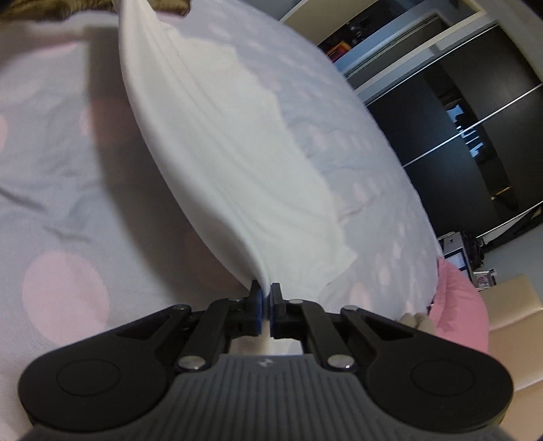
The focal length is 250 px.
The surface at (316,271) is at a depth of 35.1 centimeters.
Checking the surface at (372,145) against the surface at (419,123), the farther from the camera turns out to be the surface at (419,123).
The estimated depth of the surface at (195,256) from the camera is 23.2 centimeters.
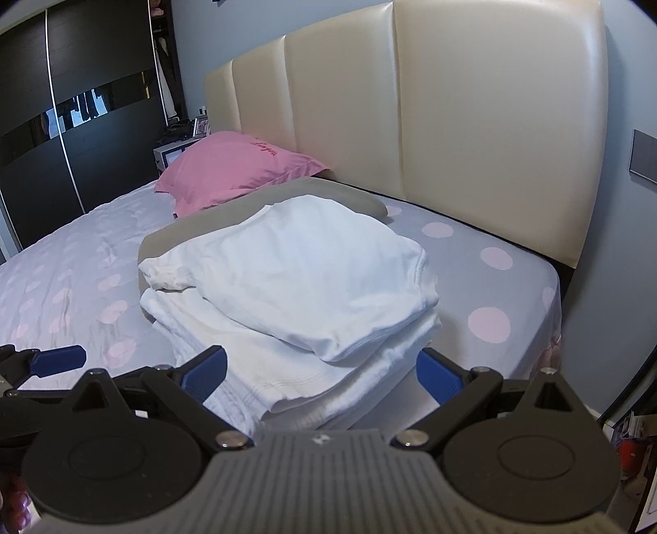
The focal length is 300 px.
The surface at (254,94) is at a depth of 111.2 centimeters.
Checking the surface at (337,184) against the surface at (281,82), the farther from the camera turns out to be the surface at (281,82).
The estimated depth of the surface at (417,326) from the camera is 30.5 centimeters.
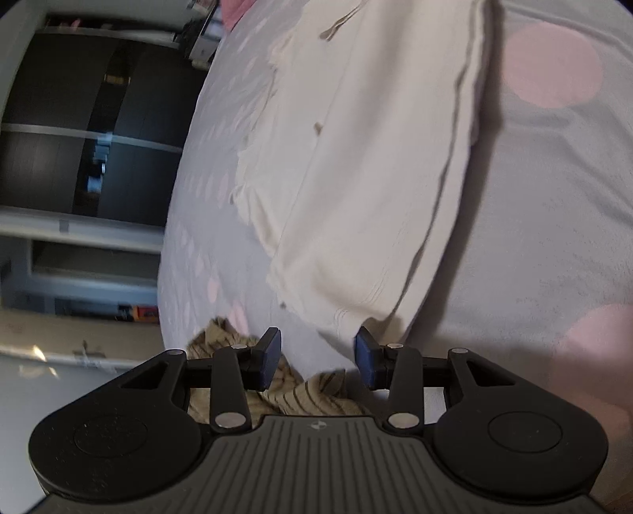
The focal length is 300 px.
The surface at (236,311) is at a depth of 39.0 centimeters.
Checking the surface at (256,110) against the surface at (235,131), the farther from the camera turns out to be the surface at (235,131).
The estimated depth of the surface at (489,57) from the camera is 12.3 centimeters.
